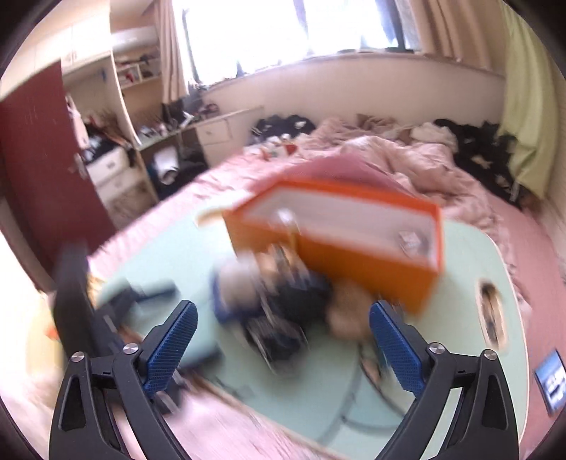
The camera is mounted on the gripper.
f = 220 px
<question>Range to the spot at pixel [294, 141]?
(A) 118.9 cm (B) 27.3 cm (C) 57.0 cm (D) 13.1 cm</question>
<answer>A</answer>
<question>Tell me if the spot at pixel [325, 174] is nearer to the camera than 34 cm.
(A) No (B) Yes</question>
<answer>A</answer>
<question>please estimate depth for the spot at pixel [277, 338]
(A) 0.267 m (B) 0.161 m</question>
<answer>B</answer>
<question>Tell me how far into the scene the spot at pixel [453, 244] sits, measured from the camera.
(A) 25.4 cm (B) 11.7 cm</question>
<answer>A</answer>
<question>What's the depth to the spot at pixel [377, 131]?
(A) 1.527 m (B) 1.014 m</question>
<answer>B</answer>
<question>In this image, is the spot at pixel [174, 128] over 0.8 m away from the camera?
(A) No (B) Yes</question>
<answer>B</answer>
